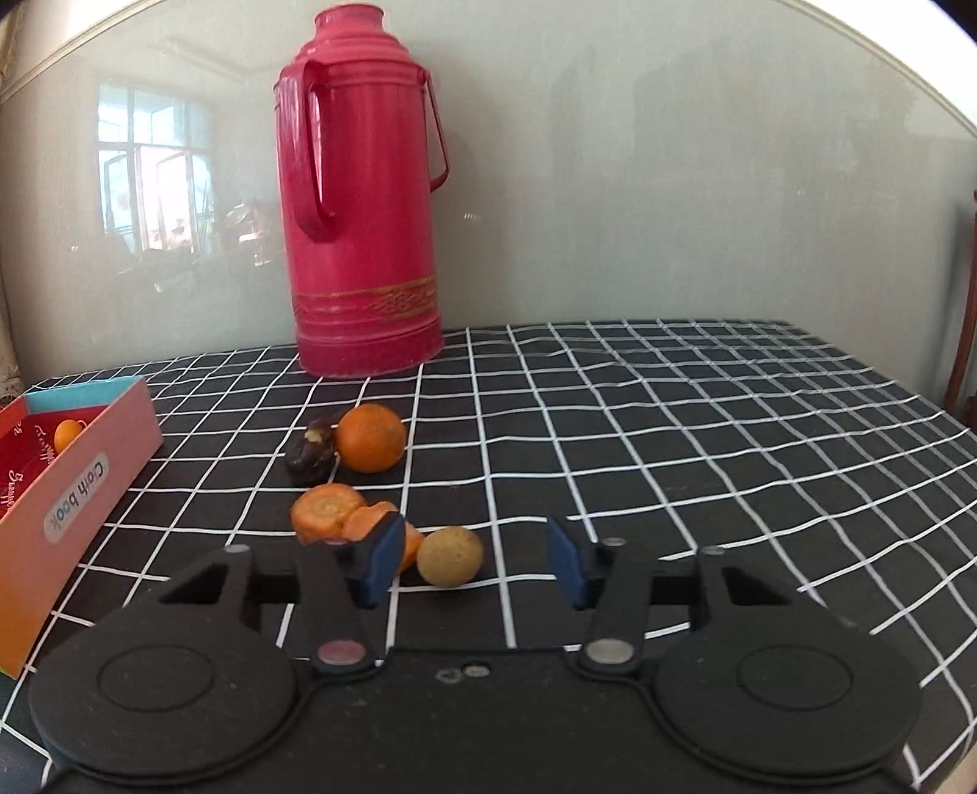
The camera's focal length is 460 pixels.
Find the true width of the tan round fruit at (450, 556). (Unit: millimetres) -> 27 millimetres
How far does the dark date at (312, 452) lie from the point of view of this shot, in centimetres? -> 24.3 centimetres
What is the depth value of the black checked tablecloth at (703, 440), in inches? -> 10.8 inches
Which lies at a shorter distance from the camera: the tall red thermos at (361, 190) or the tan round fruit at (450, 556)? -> The tan round fruit
